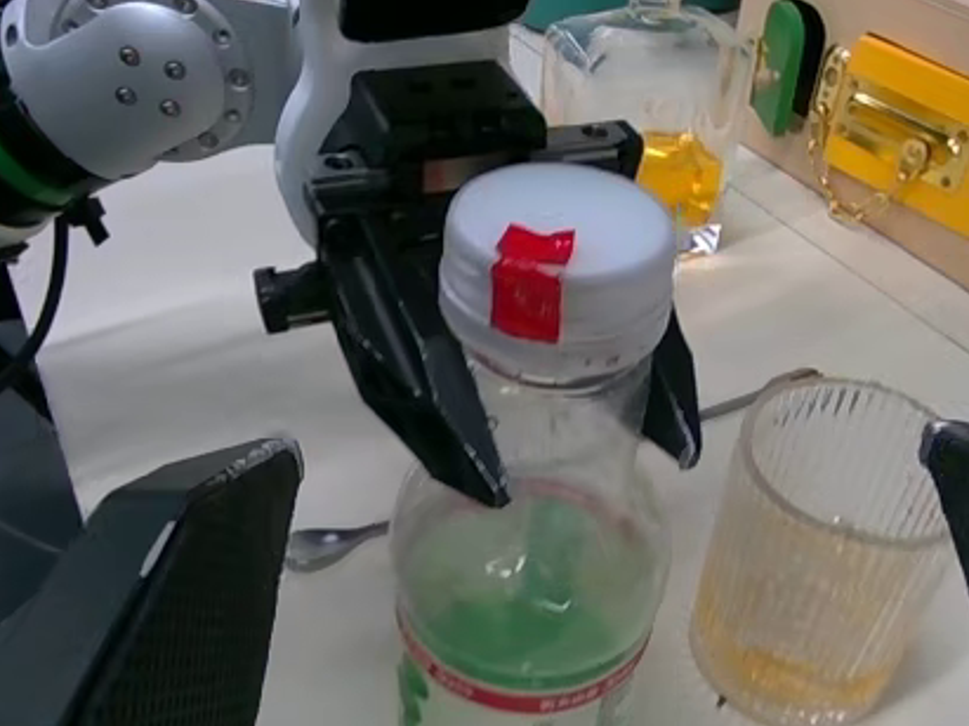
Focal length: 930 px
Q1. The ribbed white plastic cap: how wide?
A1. Approx. 37 mm

